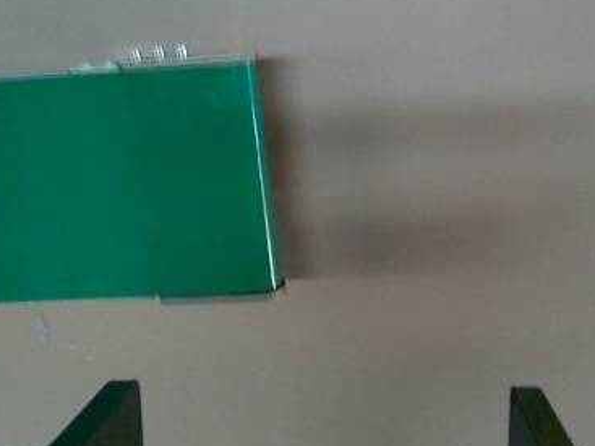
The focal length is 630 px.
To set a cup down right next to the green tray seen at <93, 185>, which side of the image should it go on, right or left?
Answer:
Left.
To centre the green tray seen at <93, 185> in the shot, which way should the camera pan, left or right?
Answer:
Left.
